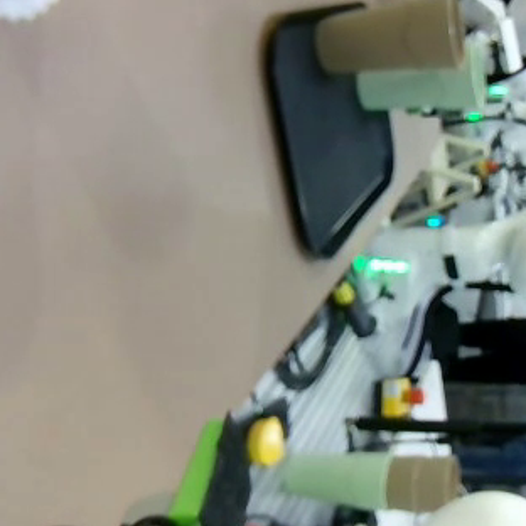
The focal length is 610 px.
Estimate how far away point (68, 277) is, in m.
0.343
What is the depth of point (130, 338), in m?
0.390
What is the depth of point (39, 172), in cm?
32.6
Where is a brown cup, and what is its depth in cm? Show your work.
Location: (412, 34)
Edges: (385, 8), (395, 68)
Apparent span = √((395 - 385)² + (68 - 8)²) = 61 px
Real span ≈ 6.0 cm
Depth = focal length × real span / apparent span = 610 × 6.0 / 61 = 60.0 cm
